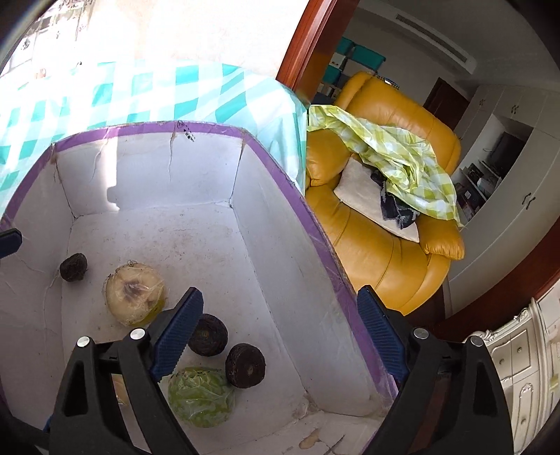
From the yellow armchair at column 373, row 248 to the green wrapped fruit at column 199, row 395 it is 74 cm.
Looking through the camera, the green checked cloth at column 395, row 151 is about 81 cm away.
The box wall at column 308, row 217 and the yellow armchair at column 373, row 248 differ in depth, and the closer of them is the box wall.
Along the camera's viewing axis, the green wrapped fruit at column 199, row 395 is 12 cm out.
The distance from the camera to the spot at pixel column 429, row 128 is 89 cm.
